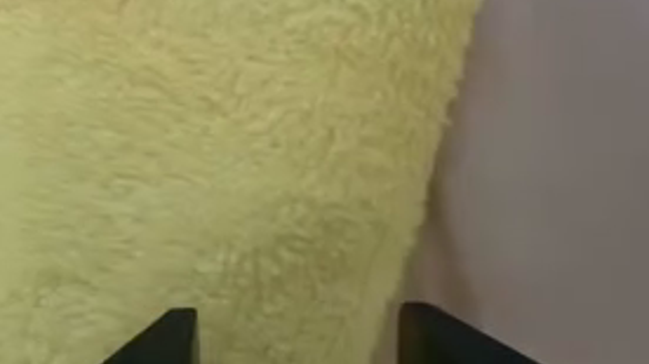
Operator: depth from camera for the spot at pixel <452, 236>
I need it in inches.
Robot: 5.5
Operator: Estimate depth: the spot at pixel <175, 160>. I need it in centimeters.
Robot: 12.8
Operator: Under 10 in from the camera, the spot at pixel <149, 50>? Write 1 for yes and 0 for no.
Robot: 1
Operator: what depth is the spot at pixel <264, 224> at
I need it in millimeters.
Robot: 125
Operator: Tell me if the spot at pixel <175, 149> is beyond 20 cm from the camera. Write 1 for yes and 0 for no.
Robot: 0
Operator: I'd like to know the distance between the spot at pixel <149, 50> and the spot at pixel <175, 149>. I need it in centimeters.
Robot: 1.9
